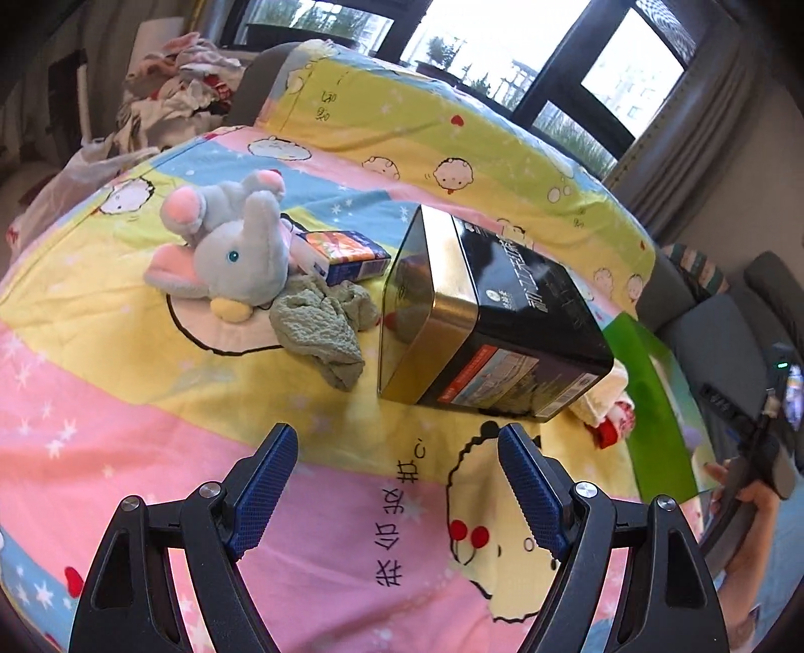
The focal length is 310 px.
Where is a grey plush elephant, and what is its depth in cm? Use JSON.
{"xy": [236, 251], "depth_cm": 15.8}
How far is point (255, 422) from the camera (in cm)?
15.4
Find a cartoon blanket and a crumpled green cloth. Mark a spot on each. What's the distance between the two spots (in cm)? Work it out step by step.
Cartoon blanket: pixel (151, 402), depth: about 12.8 cm
Crumpled green cloth: pixel (327, 327), depth: about 17.0 cm
Offset in the image plane: about 10.4 cm
Depth offset = 17.0 - 12.8 = 4.2 cm
Distance = sqrt(offset in the image plane^2 + depth offset^2) = sqrt(10.4^2 + 4.2^2) = 11.2 cm
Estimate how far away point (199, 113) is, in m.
0.35
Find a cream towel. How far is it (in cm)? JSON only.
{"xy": [606, 402], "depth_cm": 25.0}
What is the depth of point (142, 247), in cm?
17.7
